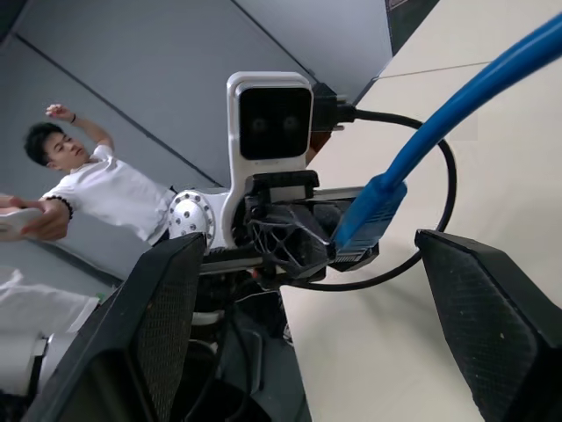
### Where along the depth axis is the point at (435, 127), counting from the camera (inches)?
The depth is 2.8 in.

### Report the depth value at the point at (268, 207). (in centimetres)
17.1 cm from the camera.

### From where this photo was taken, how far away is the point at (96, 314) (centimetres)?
About 6.3 cm.

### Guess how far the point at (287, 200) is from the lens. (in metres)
Roughly 0.177 m from the viewpoint.

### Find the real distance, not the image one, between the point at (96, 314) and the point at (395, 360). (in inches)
Looks like 10.0 in.

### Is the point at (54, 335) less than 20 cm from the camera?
nope

